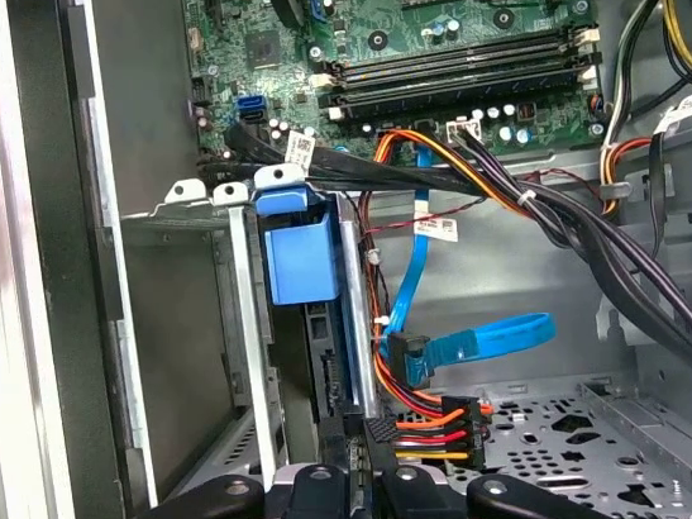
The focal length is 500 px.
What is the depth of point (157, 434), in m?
0.212
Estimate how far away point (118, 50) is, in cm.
22.1
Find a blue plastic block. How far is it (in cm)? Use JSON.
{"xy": [301, 255], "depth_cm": 17.3}
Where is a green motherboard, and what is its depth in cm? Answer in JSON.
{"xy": [394, 4], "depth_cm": 30.7}
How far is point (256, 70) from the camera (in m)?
0.317
